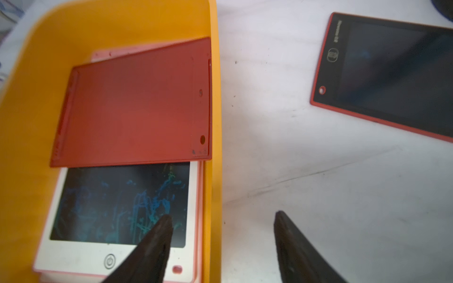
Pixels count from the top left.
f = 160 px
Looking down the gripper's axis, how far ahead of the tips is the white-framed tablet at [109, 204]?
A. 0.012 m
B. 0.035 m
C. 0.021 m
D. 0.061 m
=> D.
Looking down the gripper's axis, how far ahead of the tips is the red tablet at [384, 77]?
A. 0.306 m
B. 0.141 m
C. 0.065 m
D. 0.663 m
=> B.
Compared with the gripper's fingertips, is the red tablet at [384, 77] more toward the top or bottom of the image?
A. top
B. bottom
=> A.
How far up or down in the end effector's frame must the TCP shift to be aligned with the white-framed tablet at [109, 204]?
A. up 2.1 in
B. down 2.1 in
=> B.
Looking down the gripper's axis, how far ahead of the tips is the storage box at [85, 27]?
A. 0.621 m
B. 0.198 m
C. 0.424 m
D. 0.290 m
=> B.
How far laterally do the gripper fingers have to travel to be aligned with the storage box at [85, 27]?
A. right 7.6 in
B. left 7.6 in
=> B.
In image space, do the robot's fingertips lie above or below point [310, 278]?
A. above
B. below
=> A.
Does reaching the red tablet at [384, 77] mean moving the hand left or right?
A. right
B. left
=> A.
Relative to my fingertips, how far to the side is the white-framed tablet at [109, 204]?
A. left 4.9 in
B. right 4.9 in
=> A.
